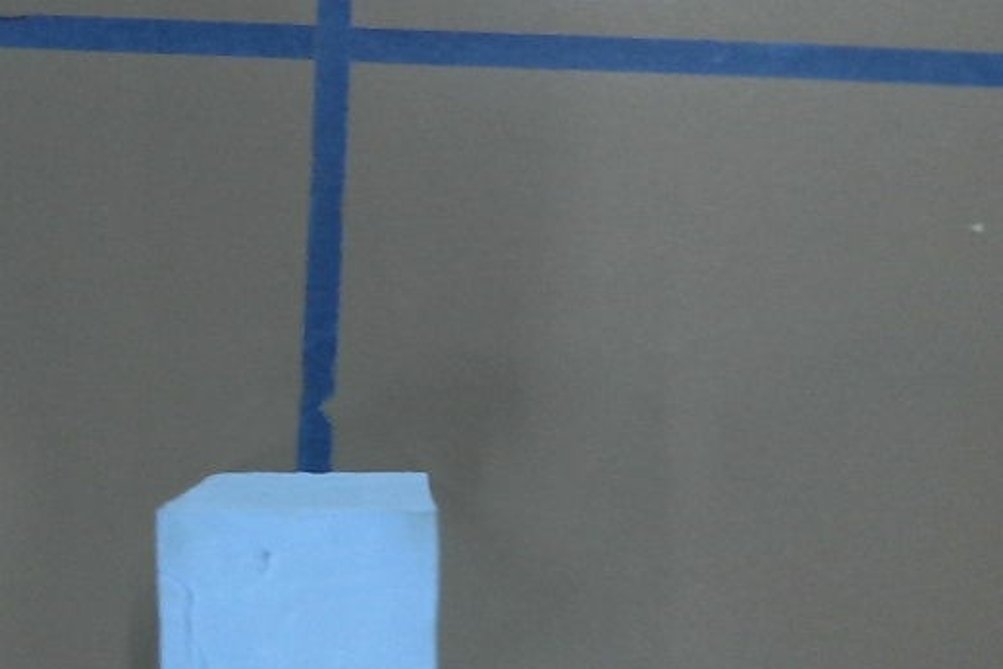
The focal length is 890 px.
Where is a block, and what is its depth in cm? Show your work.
Location: (299, 631)
Opposite edges: (158, 632), (434, 628)
Apparent span = √((434 − 158)² + (632 − 628)²) = 276 px
Actual span ≈ 5.6 cm
Distance = focal length × actual span ÷ apparent span = 890 × 5.6 ÷ 276 = 18.1 cm
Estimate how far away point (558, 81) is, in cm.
24.7
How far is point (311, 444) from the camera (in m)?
0.243
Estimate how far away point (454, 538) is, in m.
0.242
